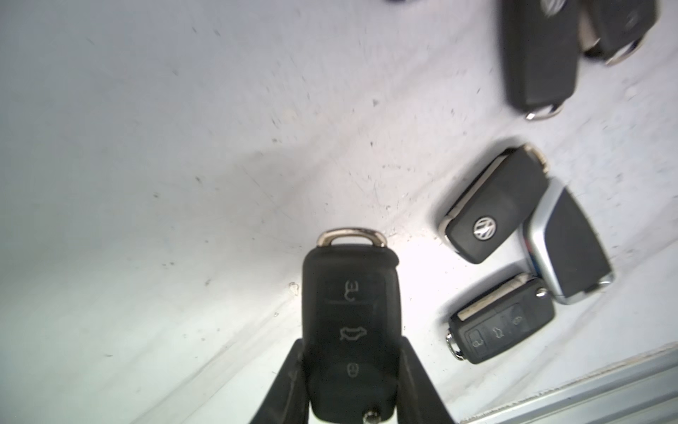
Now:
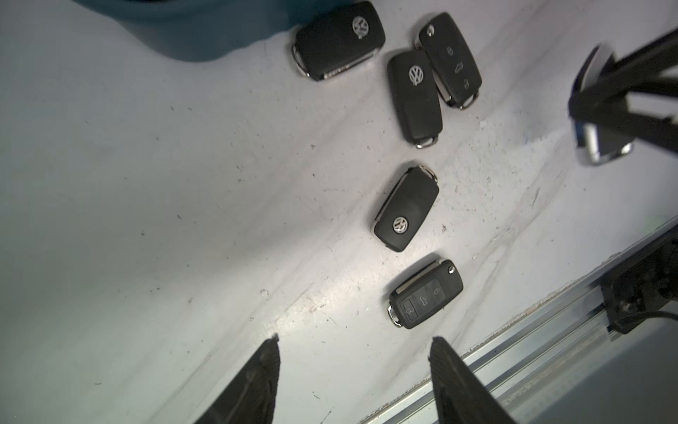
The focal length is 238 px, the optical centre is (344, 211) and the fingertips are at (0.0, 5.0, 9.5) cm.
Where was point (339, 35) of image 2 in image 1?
out of view
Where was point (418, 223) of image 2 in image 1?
[510, 228]
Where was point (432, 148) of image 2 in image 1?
[546, 122]
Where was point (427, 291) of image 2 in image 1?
[504, 320]
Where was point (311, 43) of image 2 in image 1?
out of view
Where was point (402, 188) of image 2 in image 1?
[496, 176]
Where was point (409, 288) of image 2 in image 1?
[479, 314]
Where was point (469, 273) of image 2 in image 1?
[562, 300]
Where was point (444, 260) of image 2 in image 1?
[531, 279]
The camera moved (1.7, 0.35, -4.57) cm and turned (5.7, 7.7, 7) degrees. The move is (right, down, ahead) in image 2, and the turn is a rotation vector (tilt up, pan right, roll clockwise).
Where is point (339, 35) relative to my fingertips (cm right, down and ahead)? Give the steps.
In image 1: out of view, so can't triangulate
Estimated depth ≈ 16.3 cm
Right of the camera ≈ -0.4 cm
Down from the camera ≈ -11.3 cm
Offset = (right, down, depth) - fingertips = (-0.4, -11.3, 16.3) - (0.0, 5.0, 9.5) = (-0.4, -16.3, 6.8) cm
Between the fingers? no
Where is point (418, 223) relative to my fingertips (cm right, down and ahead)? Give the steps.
In image 1: (510, 228)
Lens distortion: small
With the camera's turn undone = (510, 228) rotated by (-5.7, -7.7, -7) degrees = (469, 233)
Disparity in x = 469 - 418 = 51 px
Pixels from centre = 469 - 344 = 125 px
Depth = (focal length · move right - pixels from centre · move ahead) / disparity = (238 · 1.7 - 125 · (-4.57)) / 51 = (404.6 - (-571.25)) / 51 = 975.85 / 51 = 19.1 cm
Right of the camera = (x - centre x) · depth / focal length = (418 - 344) · 19.1 / 238 = 5.9 cm
Down from the camera = (y - centre y) · depth / focal length = (223 - 211) · 19.1 / 238 = 1.0 cm
Offset = (right, down, depth) - fingertips = (5.9, 1.0, 19.1) - (0.0, 5.0, 9.5) = (5.9, -4.0, 9.6) cm
Between the fingers? no
